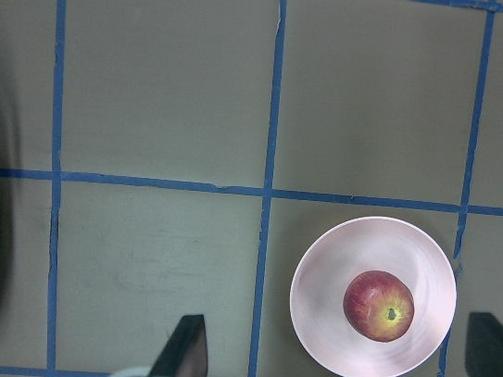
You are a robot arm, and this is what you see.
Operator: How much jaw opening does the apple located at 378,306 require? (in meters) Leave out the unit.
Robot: 0.08
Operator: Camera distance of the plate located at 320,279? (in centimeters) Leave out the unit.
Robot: 52
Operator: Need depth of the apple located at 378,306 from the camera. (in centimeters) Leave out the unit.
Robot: 46
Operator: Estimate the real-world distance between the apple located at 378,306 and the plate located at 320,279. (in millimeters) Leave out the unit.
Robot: 88
